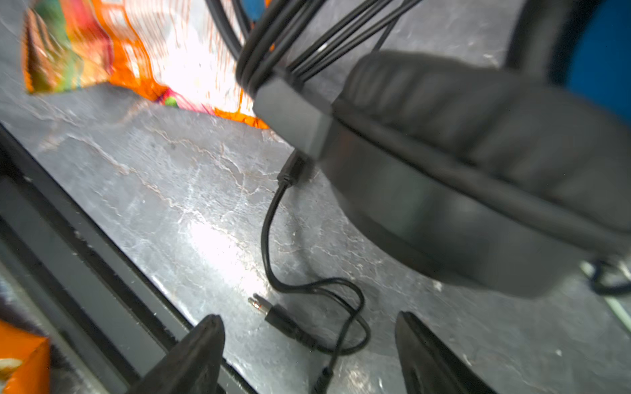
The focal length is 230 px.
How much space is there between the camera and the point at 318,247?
0.465 ft

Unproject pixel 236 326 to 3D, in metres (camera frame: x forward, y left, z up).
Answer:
(0.138, 0.049, -0.075)

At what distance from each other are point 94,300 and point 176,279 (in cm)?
5.7

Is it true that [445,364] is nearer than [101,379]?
Yes

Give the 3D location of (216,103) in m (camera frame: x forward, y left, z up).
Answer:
(0.142, 0.064, 0.056)

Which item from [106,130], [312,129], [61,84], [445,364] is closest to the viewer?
[445,364]

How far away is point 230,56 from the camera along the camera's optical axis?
132 millimetres

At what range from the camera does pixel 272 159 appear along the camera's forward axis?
0.150 metres

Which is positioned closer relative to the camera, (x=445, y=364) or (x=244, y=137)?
(x=445, y=364)

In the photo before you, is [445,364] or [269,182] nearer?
[445,364]

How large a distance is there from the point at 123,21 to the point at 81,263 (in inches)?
5.69

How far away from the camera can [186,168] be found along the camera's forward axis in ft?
0.500

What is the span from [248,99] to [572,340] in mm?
229

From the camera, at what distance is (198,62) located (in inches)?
5.11

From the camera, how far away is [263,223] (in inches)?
5.71

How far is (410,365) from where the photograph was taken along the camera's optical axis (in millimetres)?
84

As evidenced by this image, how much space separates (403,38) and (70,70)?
213 millimetres

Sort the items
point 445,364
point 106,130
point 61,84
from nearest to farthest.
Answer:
point 445,364, point 61,84, point 106,130

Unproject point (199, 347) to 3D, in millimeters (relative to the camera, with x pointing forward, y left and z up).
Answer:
(73, 38, -47)

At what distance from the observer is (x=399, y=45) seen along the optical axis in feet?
0.513

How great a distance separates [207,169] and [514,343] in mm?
210

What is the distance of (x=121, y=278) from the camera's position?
145 millimetres

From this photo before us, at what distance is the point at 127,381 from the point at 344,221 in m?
0.164
